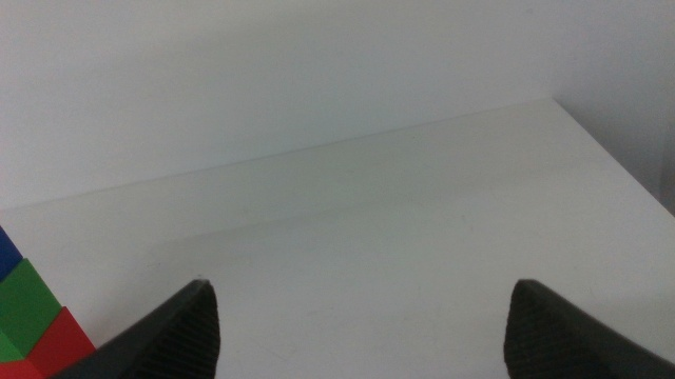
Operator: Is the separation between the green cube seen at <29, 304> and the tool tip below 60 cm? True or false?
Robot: True
